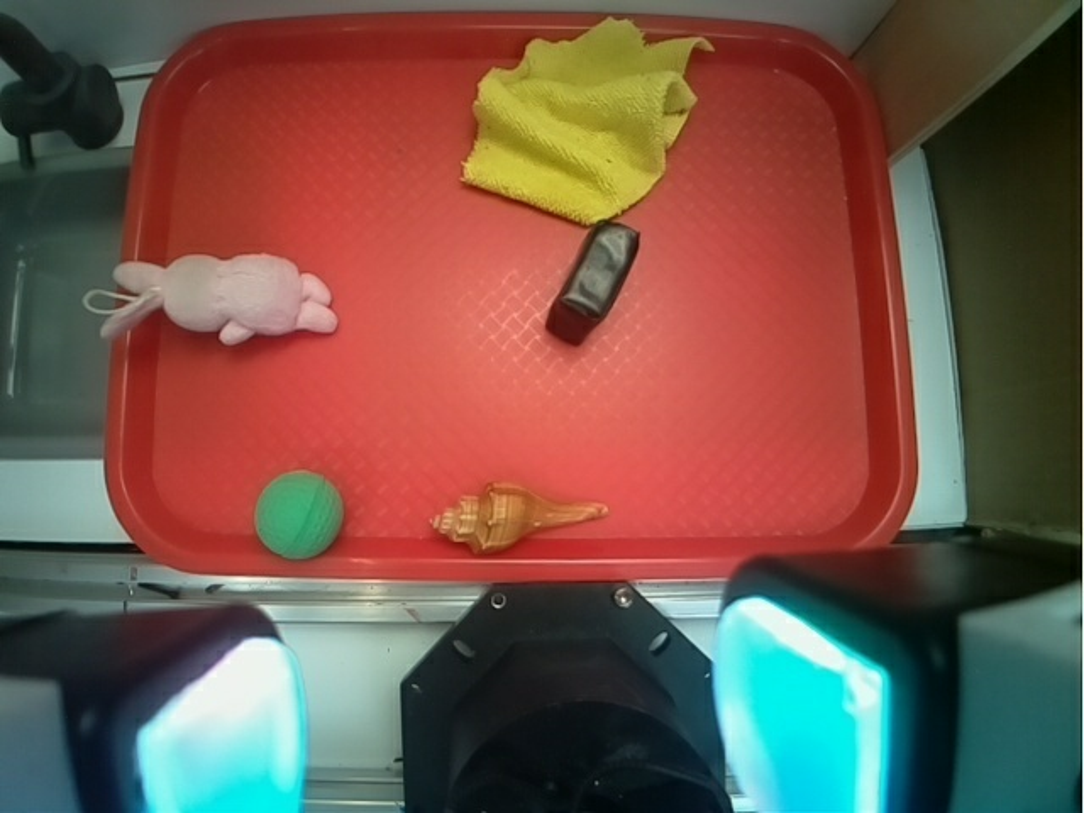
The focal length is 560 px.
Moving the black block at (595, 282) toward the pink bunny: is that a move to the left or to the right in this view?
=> Left
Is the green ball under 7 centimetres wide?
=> Yep
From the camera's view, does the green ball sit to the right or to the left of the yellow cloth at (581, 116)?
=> Left
